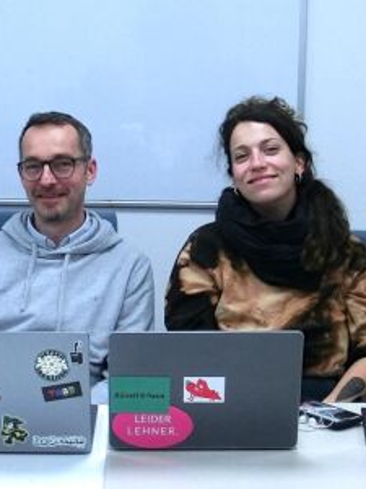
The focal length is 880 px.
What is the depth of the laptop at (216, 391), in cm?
129.0
